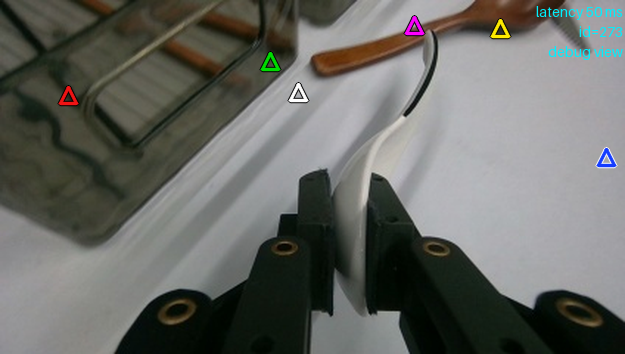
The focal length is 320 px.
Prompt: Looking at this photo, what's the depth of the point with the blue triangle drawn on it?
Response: 166 millimeters

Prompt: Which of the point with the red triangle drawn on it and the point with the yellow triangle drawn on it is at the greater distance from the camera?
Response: The point with the yellow triangle drawn on it

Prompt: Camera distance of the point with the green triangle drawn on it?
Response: 167 millimeters

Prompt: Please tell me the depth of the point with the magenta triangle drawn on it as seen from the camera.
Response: 213 millimeters

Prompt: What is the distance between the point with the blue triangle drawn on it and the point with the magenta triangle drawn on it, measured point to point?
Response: 133 millimeters

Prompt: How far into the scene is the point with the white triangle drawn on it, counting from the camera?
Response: 180 millimeters

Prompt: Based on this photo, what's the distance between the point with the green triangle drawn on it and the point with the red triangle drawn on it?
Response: 99 millimeters

